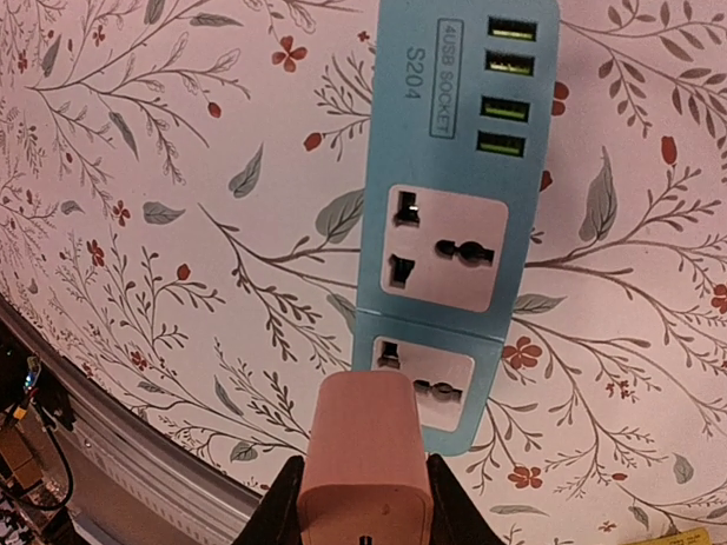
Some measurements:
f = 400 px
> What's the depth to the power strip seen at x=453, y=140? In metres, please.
The camera is 0.101 metres from the power strip seen at x=453, y=140.
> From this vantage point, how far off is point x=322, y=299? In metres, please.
Maybe 0.170 metres.
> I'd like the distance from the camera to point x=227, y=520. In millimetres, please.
286 millimetres from the camera.
